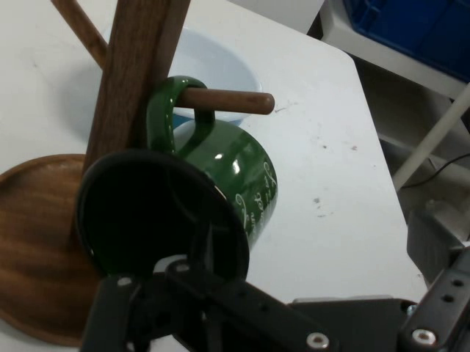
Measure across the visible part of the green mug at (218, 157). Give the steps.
Real span: about 9.3 cm
Opposite edges: (152, 93), (273, 211)
Span in pixels = sqrt((273 - 152)^2 + (211 - 93)^2) = 169 px
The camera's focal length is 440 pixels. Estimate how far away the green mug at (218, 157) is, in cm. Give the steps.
Depth = focal length * real span / span in pixels = 440 * 9.3 / 169 = 24.2 cm
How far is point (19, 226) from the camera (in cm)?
28.7
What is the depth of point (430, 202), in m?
1.514
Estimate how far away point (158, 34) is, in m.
0.211
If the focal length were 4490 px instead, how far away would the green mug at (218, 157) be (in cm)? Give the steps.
Depth = focal length * real span / span in pixels = 4490 * 9.3 / 169 = 247.1 cm
